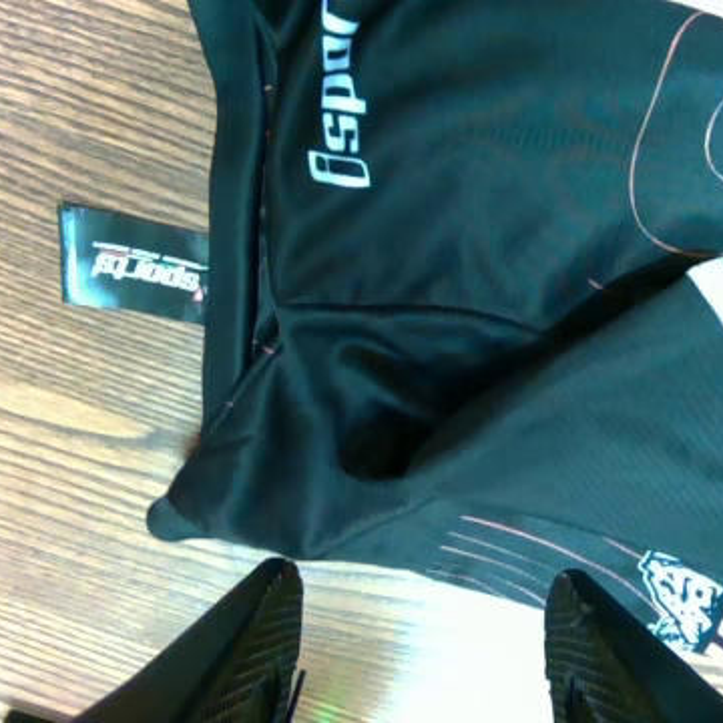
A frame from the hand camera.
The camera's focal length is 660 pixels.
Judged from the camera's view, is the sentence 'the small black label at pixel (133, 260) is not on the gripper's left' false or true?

false

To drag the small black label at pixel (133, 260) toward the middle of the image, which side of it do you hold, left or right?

right

